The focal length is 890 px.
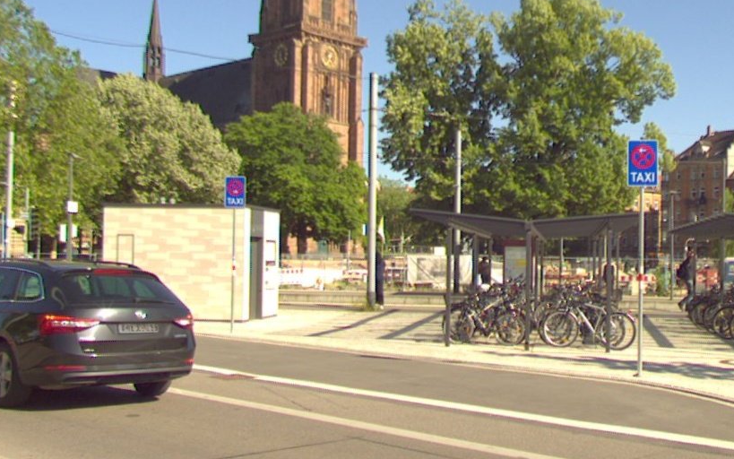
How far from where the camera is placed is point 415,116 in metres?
59.8

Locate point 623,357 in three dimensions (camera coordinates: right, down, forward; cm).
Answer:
(466, 225, 1580)

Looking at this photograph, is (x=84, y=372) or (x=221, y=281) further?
(x=221, y=281)

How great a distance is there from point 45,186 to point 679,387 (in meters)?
62.0

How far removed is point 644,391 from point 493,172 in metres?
55.9

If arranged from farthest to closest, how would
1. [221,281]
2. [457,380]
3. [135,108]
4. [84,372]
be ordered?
[135,108]
[221,281]
[457,380]
[84,372]

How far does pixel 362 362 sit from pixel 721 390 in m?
5.65

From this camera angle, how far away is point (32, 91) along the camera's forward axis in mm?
64100

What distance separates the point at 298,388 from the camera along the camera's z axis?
1138cm

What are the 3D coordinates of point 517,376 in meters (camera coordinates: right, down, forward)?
(2.10, 1.97, 12.17)

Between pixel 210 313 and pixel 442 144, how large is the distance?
40.4 metres

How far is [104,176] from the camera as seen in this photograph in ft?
246

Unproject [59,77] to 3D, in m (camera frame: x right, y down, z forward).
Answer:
(-21.27, -10.33, 65.53)

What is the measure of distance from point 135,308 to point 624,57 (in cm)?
5704

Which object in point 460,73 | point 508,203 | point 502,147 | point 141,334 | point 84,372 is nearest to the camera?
point 84,372

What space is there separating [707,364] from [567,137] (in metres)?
43.0

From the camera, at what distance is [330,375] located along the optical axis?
12.7 metres

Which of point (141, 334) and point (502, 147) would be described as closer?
point (141, 334)

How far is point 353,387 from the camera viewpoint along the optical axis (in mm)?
11444

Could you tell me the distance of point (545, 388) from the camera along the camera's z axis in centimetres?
1099

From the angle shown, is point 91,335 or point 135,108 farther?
point 135,108

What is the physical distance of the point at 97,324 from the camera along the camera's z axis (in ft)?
29.7

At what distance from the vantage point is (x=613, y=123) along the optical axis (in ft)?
196
